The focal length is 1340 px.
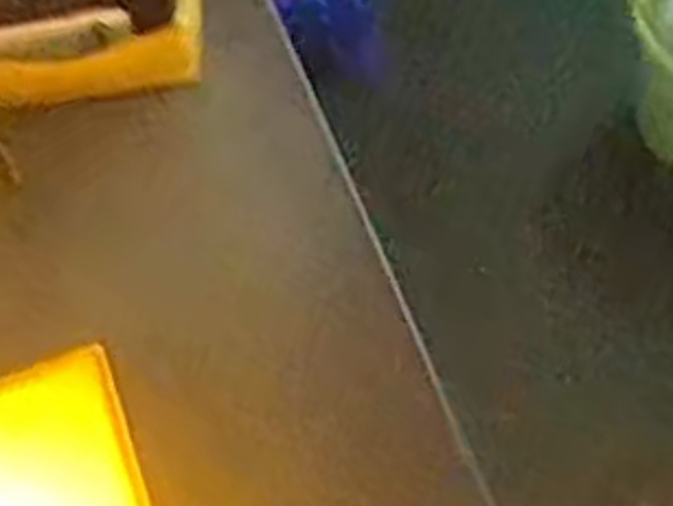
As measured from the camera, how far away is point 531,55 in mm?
2036

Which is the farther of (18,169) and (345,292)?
(345,292)

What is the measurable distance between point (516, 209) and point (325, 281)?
0.996 metres

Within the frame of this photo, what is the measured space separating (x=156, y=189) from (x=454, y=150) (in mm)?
1081

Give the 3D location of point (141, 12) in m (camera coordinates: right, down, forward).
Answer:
(-0.149, -0.183, 1.024)

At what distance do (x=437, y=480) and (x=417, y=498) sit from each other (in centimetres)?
2.2

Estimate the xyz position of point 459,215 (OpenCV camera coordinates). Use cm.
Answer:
(19.1, -5.8, 210.0)

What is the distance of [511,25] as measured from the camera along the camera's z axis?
2.025 m

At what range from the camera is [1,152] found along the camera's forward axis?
1013 millimetres

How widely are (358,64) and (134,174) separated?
39.20 inches

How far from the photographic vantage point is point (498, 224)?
208.9 centimetres

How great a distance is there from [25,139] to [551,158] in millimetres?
1196

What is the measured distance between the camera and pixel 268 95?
42.35 inches

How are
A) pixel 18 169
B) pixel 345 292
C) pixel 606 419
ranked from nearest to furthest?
1. pixel 18 169
2. pixel 345 292
3. pixel 606 419

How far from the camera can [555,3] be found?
6.669 feet

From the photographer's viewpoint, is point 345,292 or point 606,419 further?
point 606,419

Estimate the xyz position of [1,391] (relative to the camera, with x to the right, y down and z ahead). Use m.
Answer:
(-0.226, 0.093, 0.894)

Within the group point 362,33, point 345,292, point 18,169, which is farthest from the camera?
point 362,33

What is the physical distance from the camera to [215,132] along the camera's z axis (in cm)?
107.6

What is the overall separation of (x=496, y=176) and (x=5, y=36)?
1.255m

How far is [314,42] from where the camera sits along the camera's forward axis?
75.07 inches

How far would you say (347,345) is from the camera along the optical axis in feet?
3.735
